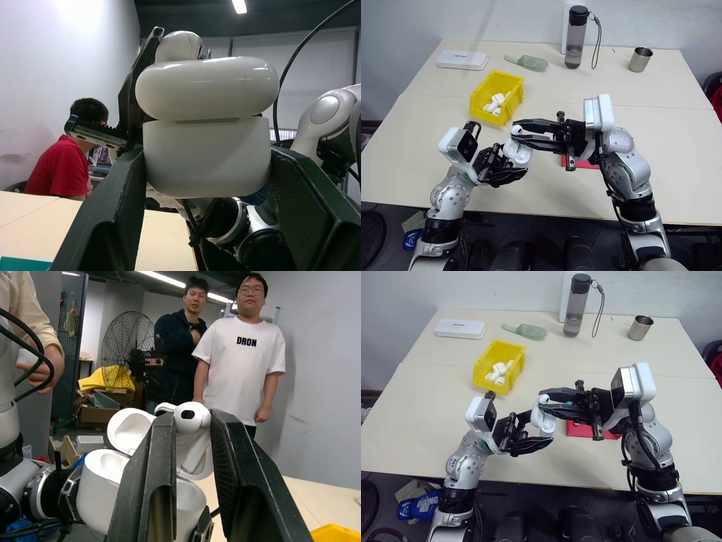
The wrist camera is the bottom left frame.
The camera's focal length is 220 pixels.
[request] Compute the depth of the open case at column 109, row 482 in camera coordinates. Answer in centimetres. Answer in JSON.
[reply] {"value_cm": 10.4}
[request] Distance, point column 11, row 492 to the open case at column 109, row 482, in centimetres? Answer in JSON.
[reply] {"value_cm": 20.0}
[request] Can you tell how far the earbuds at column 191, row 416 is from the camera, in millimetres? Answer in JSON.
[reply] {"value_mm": 100}
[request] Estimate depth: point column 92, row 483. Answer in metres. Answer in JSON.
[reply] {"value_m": 0.109}
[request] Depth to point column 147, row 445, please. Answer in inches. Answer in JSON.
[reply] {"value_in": 2.8}
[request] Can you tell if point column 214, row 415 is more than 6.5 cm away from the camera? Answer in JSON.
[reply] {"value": true}
